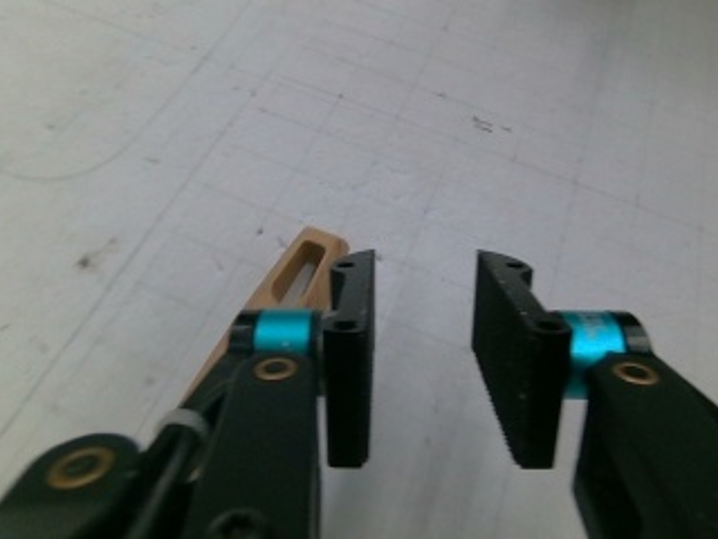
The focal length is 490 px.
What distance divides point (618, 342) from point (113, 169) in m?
0.160

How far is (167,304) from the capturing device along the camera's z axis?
14.5 centimetres

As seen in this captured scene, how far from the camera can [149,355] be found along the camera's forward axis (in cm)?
13.7

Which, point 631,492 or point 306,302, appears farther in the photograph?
point 306,302

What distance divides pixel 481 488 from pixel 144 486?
0.095 meters

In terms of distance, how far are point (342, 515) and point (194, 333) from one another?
6.4cm

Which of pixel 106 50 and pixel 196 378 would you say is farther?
pixel 106 50

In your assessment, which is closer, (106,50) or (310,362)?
(310,362)

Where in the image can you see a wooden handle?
(301, 270)

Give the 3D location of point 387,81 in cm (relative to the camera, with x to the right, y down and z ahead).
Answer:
(1.2, -7.6, 19.7)

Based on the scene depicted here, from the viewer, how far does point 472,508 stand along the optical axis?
0.408 feet

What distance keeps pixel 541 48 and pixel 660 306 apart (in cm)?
12.8

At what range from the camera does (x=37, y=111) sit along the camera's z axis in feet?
0.578

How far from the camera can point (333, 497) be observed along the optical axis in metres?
0.123

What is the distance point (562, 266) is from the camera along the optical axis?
0.162 metres

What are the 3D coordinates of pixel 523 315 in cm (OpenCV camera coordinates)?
(2.7, 0.8, 7.9)

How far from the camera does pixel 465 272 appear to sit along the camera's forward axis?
0.158m

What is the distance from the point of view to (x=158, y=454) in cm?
6.2
